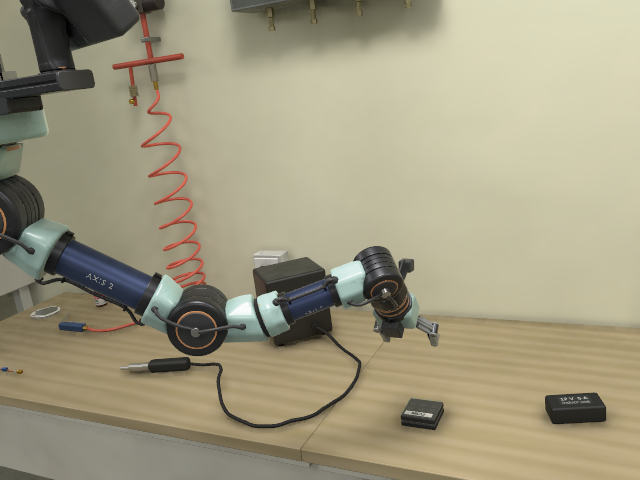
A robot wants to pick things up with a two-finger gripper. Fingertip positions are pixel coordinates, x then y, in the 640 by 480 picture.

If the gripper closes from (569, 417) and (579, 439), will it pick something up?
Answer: No

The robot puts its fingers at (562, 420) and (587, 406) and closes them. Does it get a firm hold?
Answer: No

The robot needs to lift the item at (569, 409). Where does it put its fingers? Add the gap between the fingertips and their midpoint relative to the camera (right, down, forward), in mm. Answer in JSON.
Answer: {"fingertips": [[543, 404], [576, 424]], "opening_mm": 87, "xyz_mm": [464, 336, 1178]}

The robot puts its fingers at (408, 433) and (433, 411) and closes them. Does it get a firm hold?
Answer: No

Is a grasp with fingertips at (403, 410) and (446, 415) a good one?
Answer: Yes

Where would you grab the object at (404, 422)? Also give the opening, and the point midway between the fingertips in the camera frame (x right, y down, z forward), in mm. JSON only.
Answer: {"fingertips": [[398, 423], [443, 421]], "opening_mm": 89, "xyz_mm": [201, 363, 1213]}

